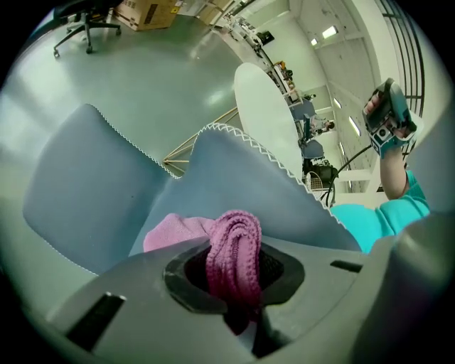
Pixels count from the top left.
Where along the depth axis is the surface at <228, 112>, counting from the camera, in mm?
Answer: 387 mm.
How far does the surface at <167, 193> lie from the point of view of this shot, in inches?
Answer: 10.3 in.
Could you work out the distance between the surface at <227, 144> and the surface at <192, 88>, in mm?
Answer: 1169 mm.
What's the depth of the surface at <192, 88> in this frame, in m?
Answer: 0.831 m.
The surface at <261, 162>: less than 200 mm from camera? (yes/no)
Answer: Yes.
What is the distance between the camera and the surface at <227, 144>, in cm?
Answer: 12.6 cm.
